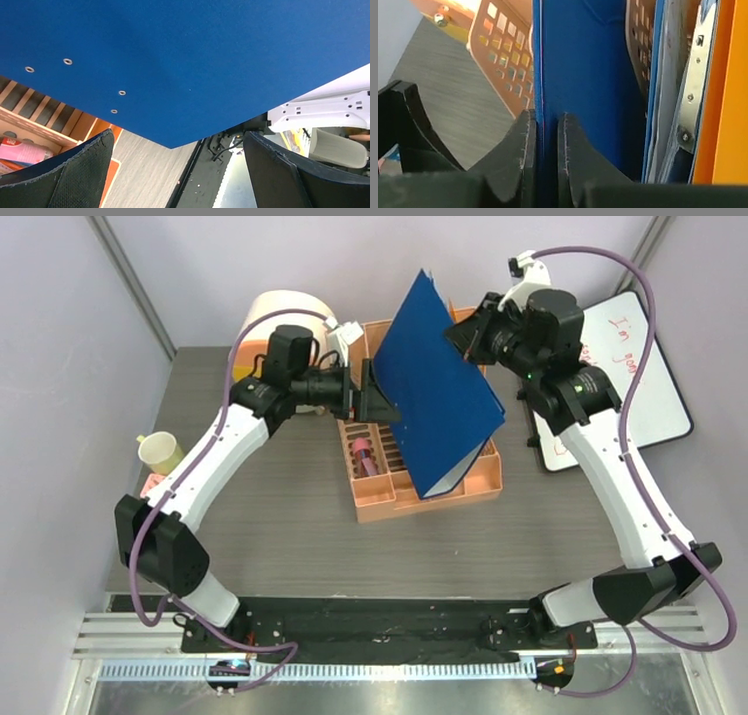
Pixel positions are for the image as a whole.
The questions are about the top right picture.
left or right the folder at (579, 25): Right
